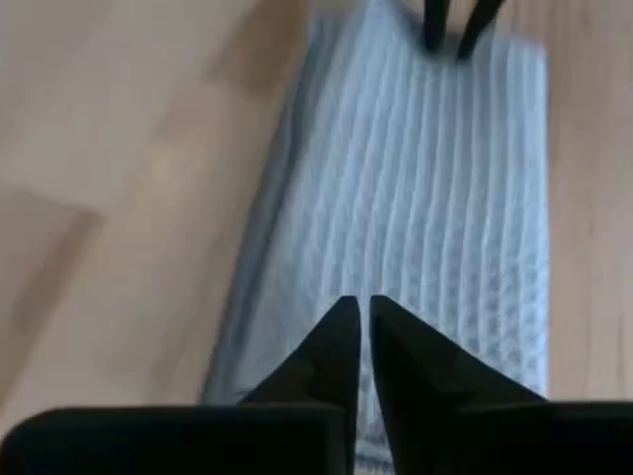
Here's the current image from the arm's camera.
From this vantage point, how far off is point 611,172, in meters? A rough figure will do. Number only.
0.20
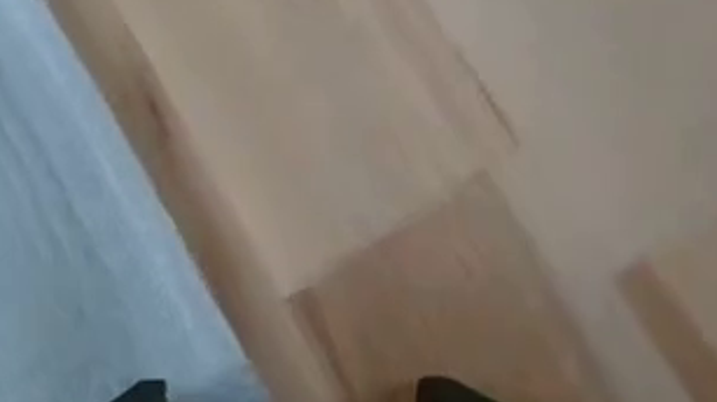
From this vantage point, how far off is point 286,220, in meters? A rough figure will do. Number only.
0.12
